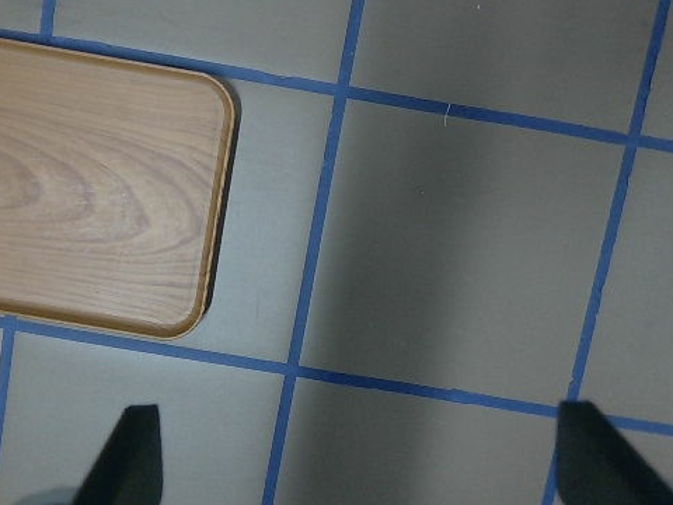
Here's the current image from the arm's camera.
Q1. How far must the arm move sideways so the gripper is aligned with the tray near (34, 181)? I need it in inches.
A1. Lining my fingers up with the tray takes a sideways move of 9.2 inches left.

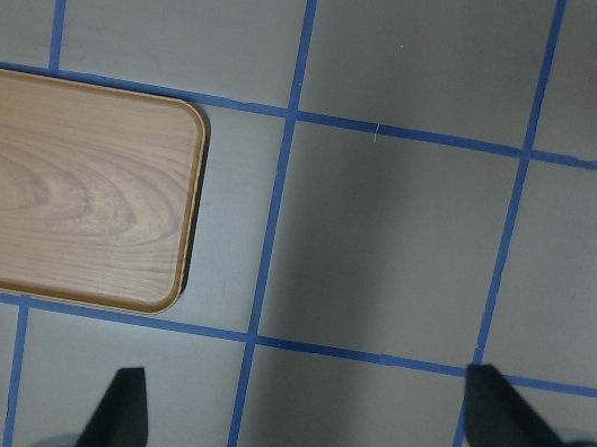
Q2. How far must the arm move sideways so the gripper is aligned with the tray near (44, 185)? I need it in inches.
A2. Lining my fingers up with the tray takes a sideways move of 9.2 inches left.

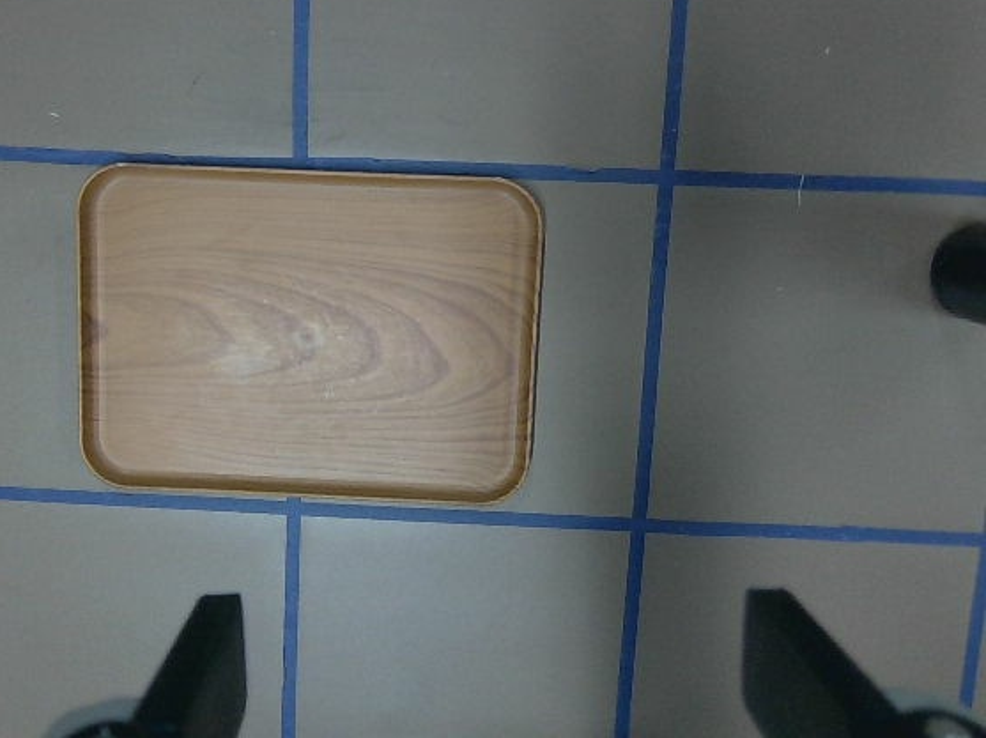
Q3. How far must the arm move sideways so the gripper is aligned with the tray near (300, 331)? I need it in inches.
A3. Lining my fingers up with the tray takes a sideways move of 3.8 inches left.

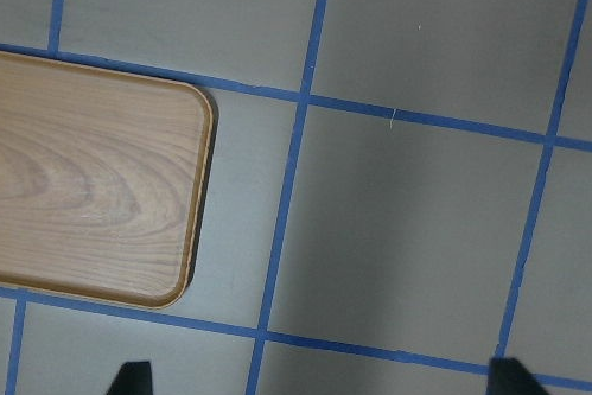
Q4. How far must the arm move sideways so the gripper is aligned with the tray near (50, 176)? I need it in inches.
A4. Lining my fingers up with the tray takes a sideways move of 9.0 inches left.

